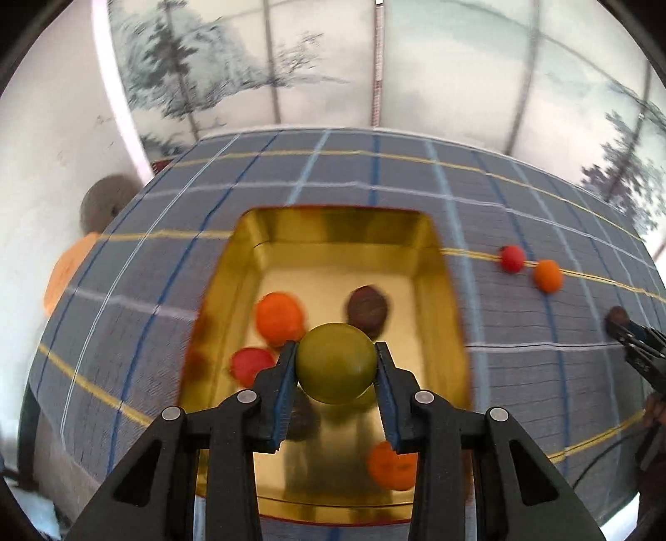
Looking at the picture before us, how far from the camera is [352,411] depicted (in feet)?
0.548

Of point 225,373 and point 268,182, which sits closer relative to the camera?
point 225,373

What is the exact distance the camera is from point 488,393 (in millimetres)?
165

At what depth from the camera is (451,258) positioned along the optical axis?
0.822 ft

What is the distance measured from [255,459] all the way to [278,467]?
0.058ft

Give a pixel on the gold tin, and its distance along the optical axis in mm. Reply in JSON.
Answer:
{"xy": [246, 266], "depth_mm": 239}

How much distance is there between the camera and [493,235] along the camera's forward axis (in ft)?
0.895

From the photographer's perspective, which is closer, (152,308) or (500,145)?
(152,308)

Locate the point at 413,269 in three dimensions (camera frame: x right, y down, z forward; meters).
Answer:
(0.078, -0.011, 0.243)

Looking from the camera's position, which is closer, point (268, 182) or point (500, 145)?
point (268, 182)

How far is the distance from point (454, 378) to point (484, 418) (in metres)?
0.092

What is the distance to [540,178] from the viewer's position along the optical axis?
1.285 feet

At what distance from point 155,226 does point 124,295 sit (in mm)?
122

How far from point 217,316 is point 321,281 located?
0.328 ft

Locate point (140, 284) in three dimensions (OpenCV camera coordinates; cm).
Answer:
(-22.9, 0.4, 23.9)

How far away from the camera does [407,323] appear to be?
0.209 meters

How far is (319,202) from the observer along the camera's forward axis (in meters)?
0.311

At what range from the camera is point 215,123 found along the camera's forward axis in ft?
3.308
